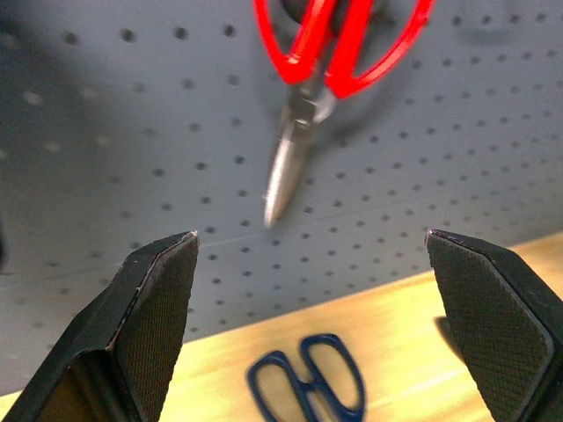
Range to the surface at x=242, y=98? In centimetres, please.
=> Depth: 19.8 centimetres.
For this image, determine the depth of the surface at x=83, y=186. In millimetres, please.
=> 198 millimetres, roughly.
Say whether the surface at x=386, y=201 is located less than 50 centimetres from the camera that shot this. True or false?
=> True
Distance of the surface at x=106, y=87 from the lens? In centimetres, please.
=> 17.4 centimetres, roughly.
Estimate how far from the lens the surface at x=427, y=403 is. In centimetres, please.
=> The camera is 25.5 centimetres from the surface at x=427, y=403.
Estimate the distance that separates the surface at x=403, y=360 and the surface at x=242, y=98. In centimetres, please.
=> Just about 24.1 centimetres.
